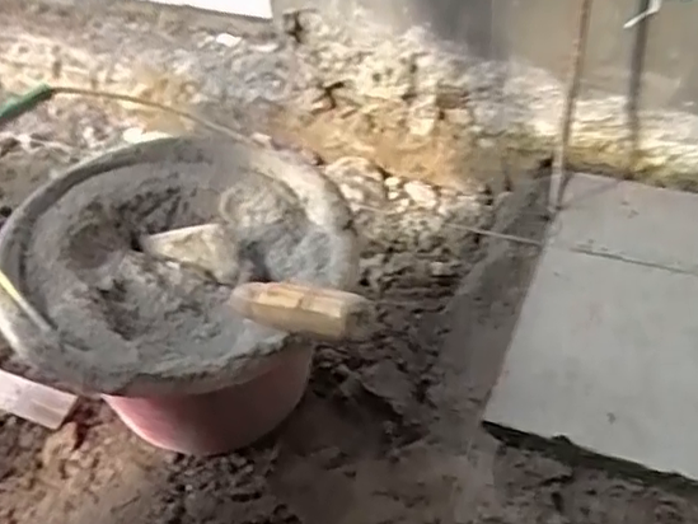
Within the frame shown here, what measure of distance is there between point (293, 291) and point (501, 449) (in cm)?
24.1

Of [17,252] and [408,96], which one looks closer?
[17,252]

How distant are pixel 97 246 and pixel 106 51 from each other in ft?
1.904

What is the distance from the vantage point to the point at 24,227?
635mm

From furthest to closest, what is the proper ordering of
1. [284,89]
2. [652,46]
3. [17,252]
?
[284,89], [652,46], [17,252]

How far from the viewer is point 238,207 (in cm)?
68.7

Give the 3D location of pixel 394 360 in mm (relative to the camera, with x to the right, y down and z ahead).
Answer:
(46, 98, 742)

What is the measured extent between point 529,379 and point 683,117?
1.291 feet

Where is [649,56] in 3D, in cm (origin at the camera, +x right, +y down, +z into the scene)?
(34.1, -23.3, 83.1)

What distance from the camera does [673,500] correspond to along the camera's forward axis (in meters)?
0.576

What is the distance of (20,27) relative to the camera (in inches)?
46.85

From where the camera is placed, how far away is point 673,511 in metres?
0.570

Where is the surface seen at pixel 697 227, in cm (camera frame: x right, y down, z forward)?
(39.6, -4.0, 83.0)

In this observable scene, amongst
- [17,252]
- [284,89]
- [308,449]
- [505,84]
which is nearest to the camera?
[17,252]

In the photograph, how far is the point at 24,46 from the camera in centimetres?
117.1

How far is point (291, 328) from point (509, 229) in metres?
0.432

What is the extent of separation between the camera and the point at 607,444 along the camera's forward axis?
61.1 centimetres

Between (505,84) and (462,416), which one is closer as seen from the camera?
(462,416)

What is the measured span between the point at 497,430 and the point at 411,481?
0.088m

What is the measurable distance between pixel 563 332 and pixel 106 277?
41.9cm

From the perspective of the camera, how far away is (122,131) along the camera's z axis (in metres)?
1.131

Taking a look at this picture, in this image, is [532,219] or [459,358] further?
[532,219]

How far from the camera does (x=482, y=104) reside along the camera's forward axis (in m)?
0.932
